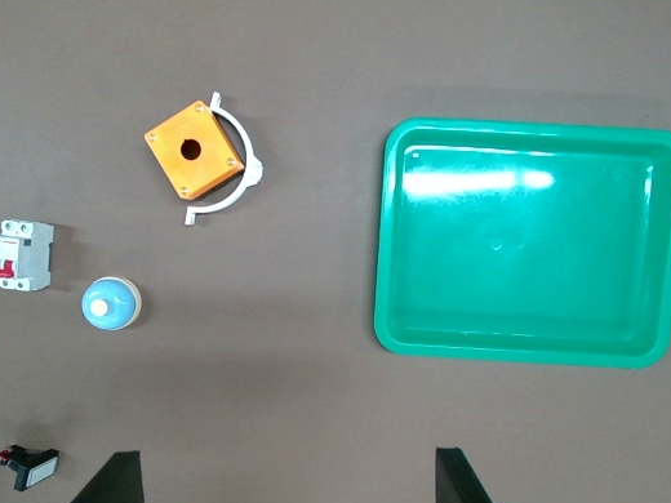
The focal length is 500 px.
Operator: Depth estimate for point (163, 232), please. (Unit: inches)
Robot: 23.1 inches
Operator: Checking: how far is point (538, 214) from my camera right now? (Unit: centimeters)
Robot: 57.9 centimeters
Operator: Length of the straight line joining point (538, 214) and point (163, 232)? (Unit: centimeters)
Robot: 43.6 centimeters
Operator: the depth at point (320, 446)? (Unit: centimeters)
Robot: 59.6 centimeters
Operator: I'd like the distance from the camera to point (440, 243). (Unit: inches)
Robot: 22.9 inches
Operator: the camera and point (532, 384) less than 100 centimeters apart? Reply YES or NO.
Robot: YES
